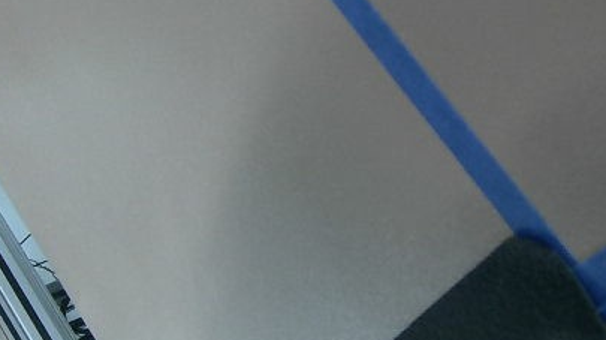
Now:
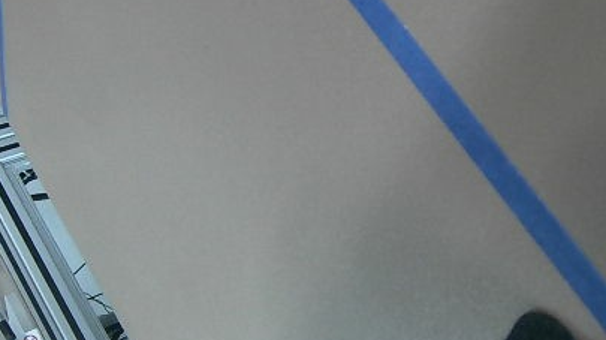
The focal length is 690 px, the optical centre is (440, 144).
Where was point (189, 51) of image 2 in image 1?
out of view
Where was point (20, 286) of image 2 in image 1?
out of view
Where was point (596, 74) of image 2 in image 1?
out of view
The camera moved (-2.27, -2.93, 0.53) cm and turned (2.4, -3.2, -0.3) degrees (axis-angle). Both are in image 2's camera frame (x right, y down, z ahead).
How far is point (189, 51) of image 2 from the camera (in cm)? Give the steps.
Match in image 1: out of view, so can't triangulate
Depth by eye ≈ 27.1 cm
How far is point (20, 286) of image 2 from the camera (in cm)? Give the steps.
Match in image 1: out of view, so can't triangulate
Depth by eye ≈ 106.5 cm
